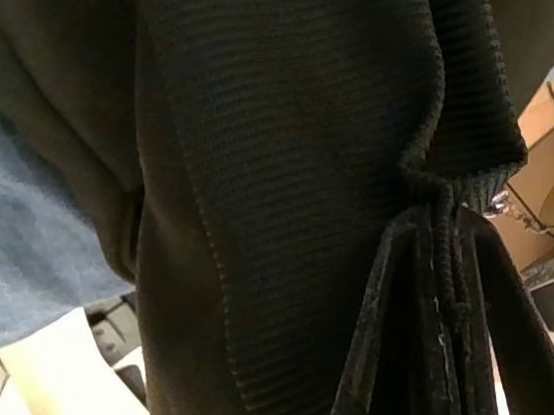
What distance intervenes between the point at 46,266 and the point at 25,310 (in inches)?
0.98

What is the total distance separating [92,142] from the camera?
0.661ft

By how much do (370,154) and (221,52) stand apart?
0.120 feet

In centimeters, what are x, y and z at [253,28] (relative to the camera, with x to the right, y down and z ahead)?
(-0.4, -3.7, 13.9)

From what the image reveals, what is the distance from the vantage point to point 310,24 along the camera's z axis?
0.139m

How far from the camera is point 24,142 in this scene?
21.0 cm

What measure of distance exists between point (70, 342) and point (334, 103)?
57.8cm

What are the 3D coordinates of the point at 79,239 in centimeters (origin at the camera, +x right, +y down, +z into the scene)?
(-7.0, 1.2, 25.0)

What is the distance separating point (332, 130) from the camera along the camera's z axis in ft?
0.450

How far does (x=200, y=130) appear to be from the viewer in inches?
5.43

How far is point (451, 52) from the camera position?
0.142 metres

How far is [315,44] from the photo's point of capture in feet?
0.456

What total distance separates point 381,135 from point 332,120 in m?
0.011

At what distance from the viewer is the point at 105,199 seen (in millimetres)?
217

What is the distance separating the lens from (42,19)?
18.0 centimetres

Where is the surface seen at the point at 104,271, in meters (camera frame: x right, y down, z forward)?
(-0.068, 0.026, 0.272)
